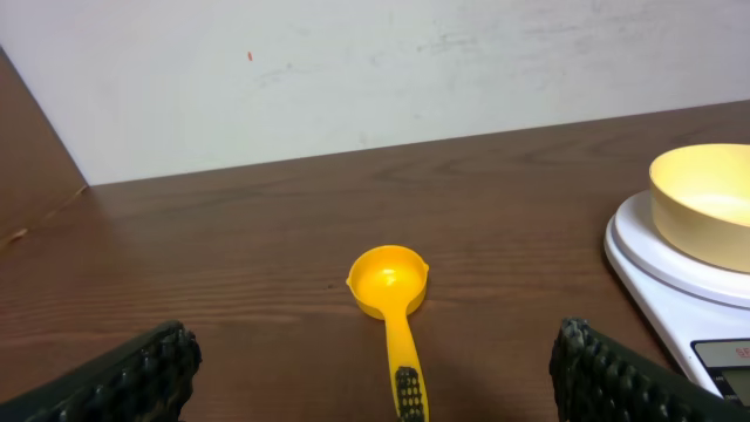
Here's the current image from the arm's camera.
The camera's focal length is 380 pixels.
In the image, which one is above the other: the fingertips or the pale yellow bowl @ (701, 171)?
The pale yellow bowl @ (701, 171)
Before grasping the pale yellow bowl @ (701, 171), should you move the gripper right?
Yes
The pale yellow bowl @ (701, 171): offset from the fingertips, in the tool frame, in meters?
right: 0.26, then down: 0.03, then forward: 0.22
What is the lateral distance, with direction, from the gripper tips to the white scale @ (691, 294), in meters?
right: 0.22
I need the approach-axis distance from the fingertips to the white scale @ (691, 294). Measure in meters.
0.14
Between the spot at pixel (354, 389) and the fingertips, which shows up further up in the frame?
The fingertips
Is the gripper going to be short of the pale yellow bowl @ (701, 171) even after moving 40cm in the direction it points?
No
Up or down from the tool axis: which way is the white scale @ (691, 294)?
down
